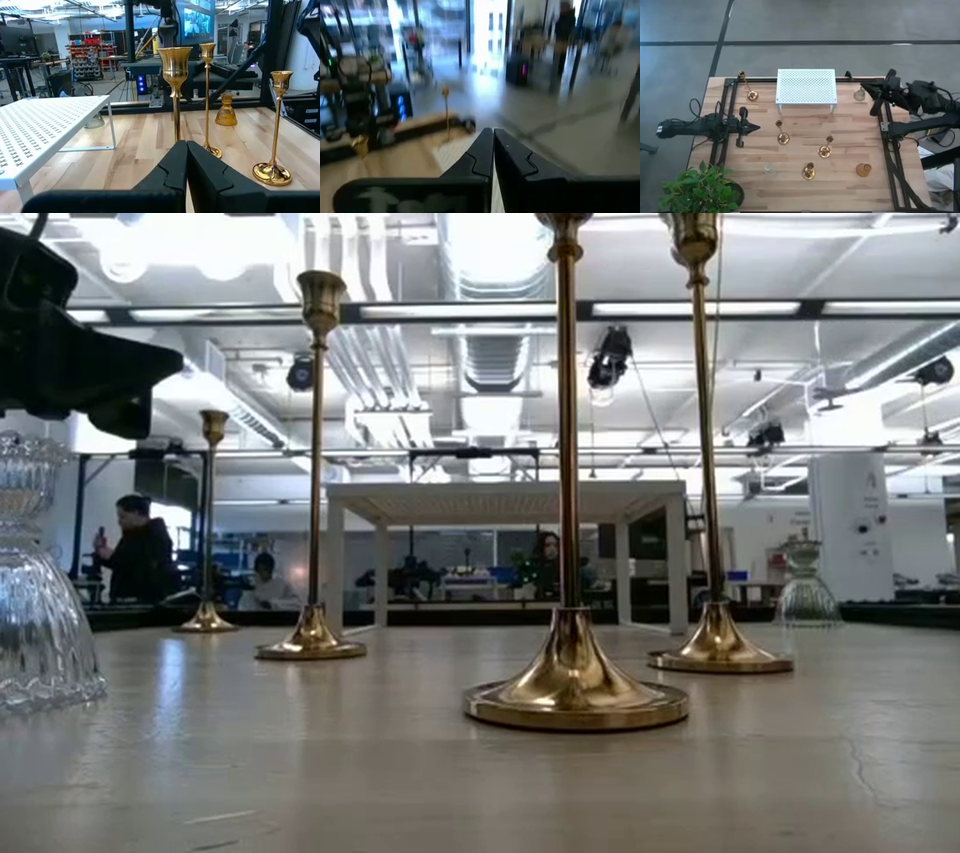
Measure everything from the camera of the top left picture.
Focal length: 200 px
- Sideways and up-down adjustment to point the claw at the brass holders located at (175, 68)?
a) 0.4cm left, 3.1cm down
b) 0.4cm left, 3.1cm up
- b) 0.4cm left, 3.1cm up
- How much more forward travel do the fingers need to be level with the brass holders located at (175, 68)?
a) 17.8cm
b) 34.8cm
c) 9.1cm
- c) 9.1cm
